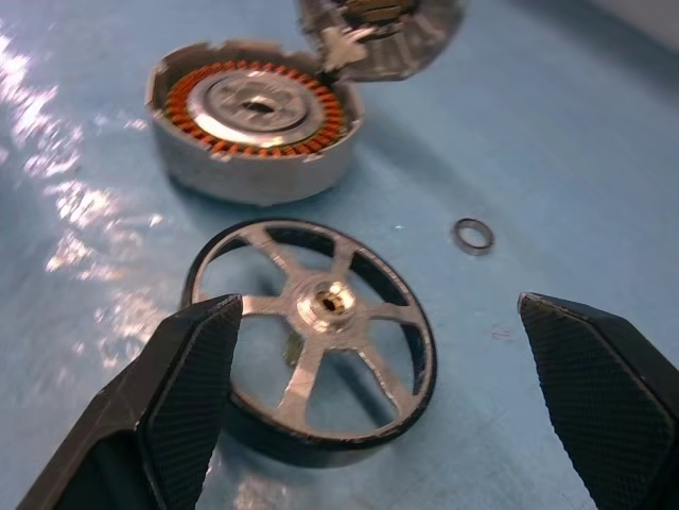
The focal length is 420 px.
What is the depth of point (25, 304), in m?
0.146
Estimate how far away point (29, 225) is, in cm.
16.4
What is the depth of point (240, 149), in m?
0.172
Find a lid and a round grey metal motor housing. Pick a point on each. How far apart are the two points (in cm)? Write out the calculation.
Lid: pixel (368, 39), depth ~ 19.7 cm
Round grey metal motor housing: pixel (258, 180), depth ~ 17.2 cm
Difference across the image ~ 8.5 cm
Depth difference = 19.7 - 17.2 = 2.5 cm
Total distance = sqrt(difference across the image**2 + depth difference**2) = sqrt(8.5**2 + 2.5**2) = 8.9 cm
